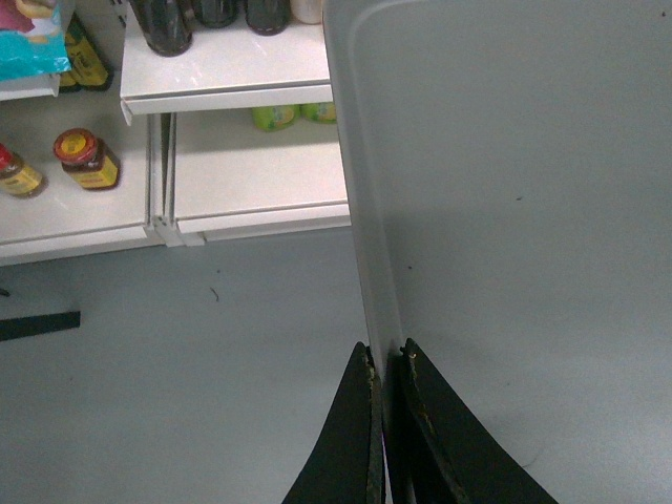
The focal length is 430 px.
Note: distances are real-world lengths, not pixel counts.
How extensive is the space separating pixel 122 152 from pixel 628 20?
0.924 meters

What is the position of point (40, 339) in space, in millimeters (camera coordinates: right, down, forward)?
(-643, 171, 901)

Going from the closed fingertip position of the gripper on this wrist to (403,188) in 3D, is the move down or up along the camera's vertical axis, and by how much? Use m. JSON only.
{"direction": "up", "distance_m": 0.043}

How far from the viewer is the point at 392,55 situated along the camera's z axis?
13.8 cm

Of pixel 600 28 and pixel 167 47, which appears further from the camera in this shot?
pixel 167 47

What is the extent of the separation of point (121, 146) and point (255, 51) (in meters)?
0.412

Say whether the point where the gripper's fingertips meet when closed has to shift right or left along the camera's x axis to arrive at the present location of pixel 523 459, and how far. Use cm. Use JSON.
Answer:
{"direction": "right", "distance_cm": 3.1}

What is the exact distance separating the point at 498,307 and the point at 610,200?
48 millimetres

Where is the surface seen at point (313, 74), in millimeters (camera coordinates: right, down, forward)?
(-44, -275, 628)

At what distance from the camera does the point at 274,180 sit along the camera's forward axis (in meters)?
0.858

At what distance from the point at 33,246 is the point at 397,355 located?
0.936m

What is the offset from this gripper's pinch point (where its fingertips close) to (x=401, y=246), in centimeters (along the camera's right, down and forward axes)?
(0.7, -2.6, 1.6)

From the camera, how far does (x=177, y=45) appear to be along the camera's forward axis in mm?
630

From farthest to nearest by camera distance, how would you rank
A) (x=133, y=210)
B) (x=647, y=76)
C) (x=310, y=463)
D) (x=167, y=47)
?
(x=133, y=210) > (x=167, y=47) > (x=647, y=76) > (x=310, y=463)

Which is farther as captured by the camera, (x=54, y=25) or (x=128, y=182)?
(x=128, y=182)

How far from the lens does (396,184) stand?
121mm

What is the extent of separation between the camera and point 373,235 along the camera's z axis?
4.07 inches

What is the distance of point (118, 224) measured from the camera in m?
0.810

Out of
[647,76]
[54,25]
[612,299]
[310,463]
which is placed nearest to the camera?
[310,463]

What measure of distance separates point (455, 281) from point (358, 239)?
0.033m

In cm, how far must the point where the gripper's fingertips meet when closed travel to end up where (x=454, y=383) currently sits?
1.9

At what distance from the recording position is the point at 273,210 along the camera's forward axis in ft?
2.769

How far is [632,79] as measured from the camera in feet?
0.443

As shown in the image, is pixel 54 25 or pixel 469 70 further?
pixel 54 25

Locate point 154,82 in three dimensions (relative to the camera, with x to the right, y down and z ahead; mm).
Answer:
(-272, -257, 614)

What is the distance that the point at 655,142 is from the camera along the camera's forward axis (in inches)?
5.10
